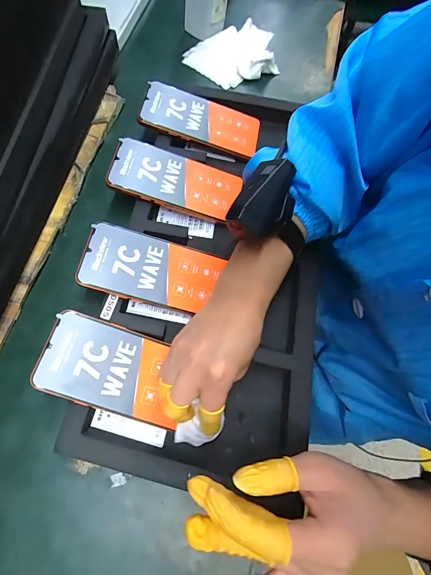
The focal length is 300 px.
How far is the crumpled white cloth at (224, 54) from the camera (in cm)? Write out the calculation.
Opposite edges: (181, 62), (273, 33)
Actual span ≈ 14.3 cm
Apparent span = sqrt((273 - 181)^2 + (62 - 33)^2) = 96 px
Depth = focal length * actual span / apparent span = 300 * 14.3 / 96 = 44.7 cm
